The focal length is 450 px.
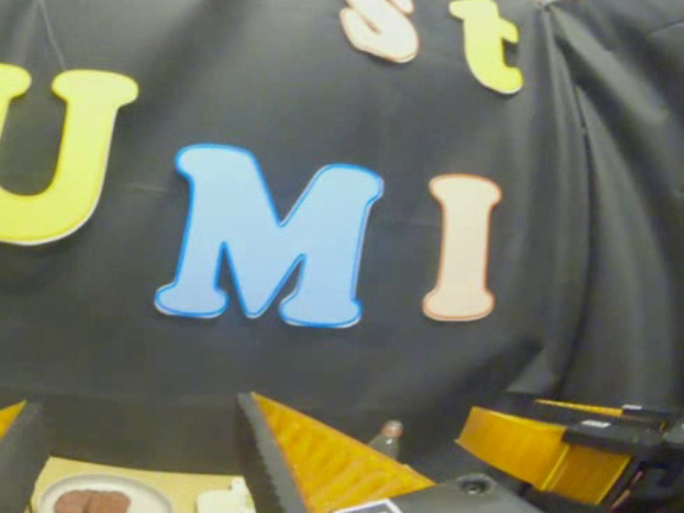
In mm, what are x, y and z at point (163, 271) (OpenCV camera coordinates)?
(-250, 26, 594)

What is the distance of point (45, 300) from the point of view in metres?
0.527

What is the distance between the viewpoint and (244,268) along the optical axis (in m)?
0.640

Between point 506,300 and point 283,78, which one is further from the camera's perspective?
point 506,300

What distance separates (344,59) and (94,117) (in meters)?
0.416

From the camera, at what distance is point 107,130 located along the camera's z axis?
0.521 metres

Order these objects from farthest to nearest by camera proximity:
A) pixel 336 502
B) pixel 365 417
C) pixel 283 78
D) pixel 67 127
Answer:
pixel 365 417, pixel 283 78, pixel 67 127, pixel 336 502

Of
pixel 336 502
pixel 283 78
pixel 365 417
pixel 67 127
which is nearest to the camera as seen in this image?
pixel 336 502

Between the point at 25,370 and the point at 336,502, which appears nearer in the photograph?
the point at 336,502

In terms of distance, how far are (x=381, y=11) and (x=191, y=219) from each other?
54.2 centimetres

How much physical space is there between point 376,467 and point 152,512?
23.33 inches

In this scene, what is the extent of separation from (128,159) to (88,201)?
89 mm

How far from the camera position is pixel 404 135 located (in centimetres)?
74.0

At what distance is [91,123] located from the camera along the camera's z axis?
509 millimetres

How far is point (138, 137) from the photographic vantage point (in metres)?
0.551

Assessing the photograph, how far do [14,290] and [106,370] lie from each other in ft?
0.653

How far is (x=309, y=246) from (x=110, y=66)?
426mm

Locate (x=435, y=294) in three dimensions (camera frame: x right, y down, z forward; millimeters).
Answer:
(172, 77, 788)

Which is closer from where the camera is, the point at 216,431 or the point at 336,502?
the point at 336,502

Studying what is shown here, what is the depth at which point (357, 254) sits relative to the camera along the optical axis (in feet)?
2.350

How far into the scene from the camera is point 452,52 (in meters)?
0.771

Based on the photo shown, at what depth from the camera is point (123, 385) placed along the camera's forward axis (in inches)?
23.93

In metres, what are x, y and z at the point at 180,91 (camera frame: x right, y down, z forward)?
(-0.218, -0.271, 0.569)
